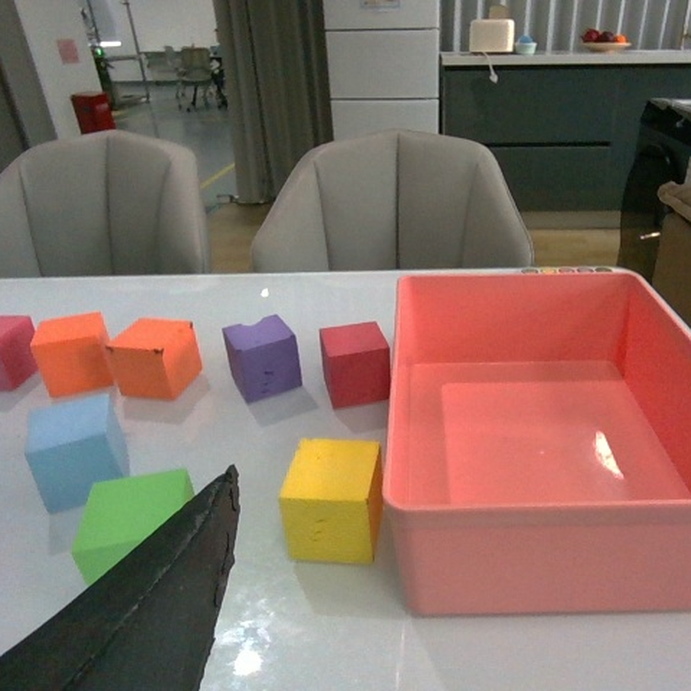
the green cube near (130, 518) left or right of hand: left
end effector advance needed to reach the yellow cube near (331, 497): 19.9 centimetres
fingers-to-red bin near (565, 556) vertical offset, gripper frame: 19.6 centimetres down
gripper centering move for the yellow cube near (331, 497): 5.7 centimetres left, 19.8 centimetres down
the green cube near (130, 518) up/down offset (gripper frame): 20.0 centimetres down
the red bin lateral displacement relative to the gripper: 8.2 centimetres right
